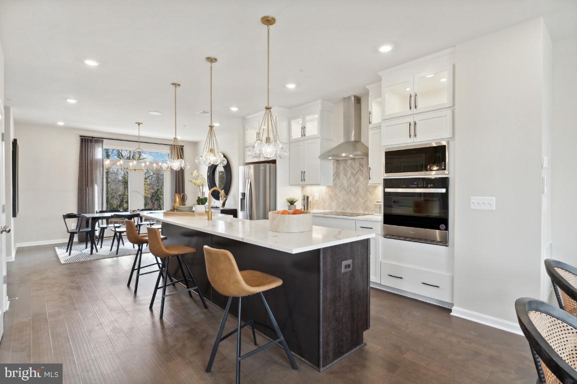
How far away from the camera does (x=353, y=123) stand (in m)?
4.63

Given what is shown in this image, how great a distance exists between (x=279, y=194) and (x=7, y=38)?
3775 mm

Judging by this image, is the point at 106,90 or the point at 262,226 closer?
the point at 262,226

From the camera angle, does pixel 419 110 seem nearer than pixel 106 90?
Yes

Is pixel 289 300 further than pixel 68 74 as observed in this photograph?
No

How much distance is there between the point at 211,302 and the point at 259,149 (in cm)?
179

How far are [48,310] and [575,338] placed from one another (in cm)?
416

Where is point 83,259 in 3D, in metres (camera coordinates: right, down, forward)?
(-3.67, 1.22, 5.39)

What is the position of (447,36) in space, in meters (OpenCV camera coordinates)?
(1.50, -1.47, 2.84)

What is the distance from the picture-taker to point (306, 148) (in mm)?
5059

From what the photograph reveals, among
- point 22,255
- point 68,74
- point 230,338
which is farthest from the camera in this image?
point 22,255

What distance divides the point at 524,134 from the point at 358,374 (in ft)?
7.92

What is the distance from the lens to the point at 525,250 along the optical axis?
2.61m

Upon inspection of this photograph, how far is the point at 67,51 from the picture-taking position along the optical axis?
10.2ft

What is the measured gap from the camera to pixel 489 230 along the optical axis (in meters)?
2.81

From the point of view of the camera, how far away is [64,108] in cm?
528

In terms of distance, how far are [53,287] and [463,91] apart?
210 inches

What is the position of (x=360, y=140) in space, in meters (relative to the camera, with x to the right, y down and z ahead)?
(1.12, -0.80, 4.66)

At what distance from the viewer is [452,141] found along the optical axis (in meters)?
3.10

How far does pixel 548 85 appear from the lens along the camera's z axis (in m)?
2.82

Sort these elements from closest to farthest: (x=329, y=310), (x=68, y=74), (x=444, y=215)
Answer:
1. (x=329, y=310)
2. (x=444, y=215)
3. (x=68, y=74)

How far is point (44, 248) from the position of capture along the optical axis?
6.34 m

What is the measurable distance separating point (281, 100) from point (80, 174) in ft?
17.9
